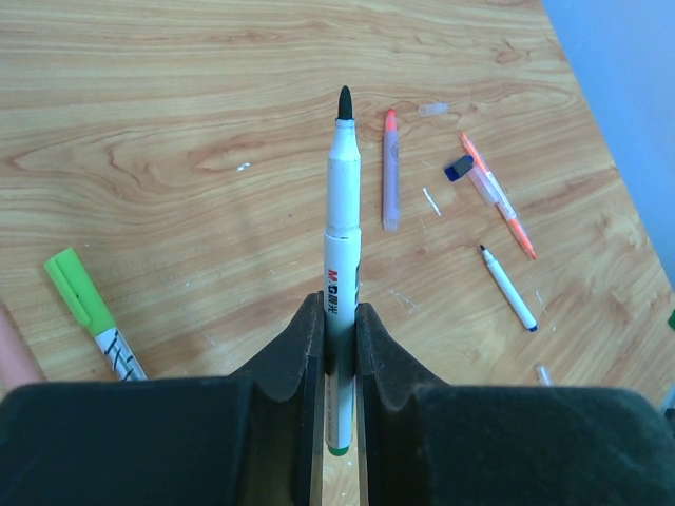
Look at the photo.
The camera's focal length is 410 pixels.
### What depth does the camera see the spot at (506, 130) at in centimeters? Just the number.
42.5

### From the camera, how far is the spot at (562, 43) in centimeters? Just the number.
59.8

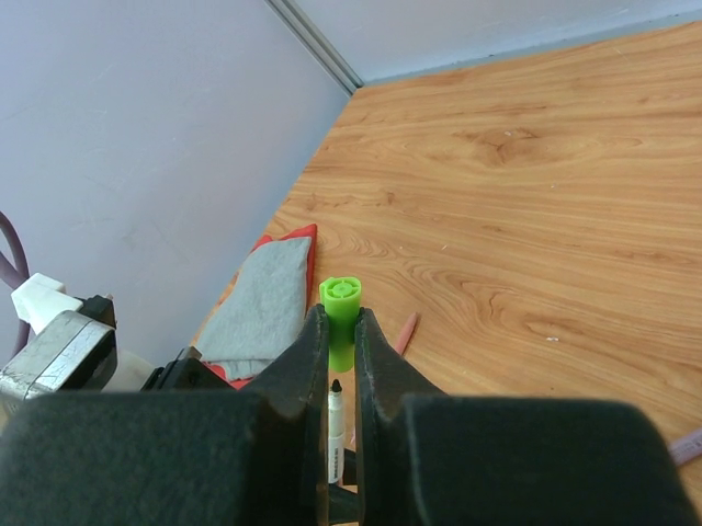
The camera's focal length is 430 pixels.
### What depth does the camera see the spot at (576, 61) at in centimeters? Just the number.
49.5

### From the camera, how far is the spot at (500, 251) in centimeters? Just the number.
42.6

